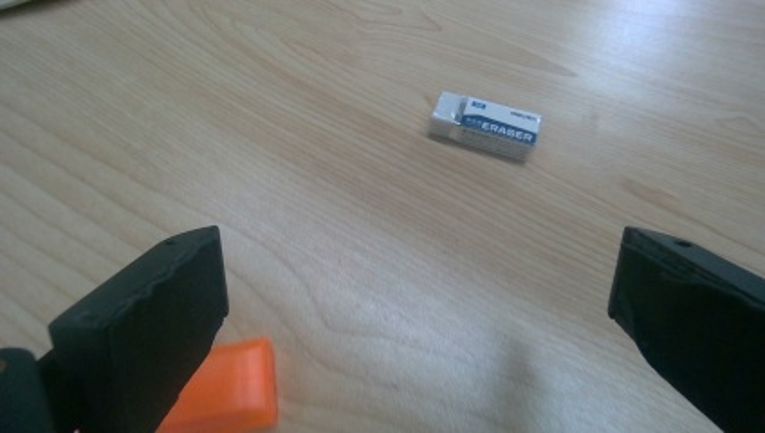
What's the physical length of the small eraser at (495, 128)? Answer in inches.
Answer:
1.6 in
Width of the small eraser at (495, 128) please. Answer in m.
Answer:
0.018 m
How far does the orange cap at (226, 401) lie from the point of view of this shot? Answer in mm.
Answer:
106 mm
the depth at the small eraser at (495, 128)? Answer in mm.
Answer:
157 mm
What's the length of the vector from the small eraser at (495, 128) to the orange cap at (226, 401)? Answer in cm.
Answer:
13.3 cm
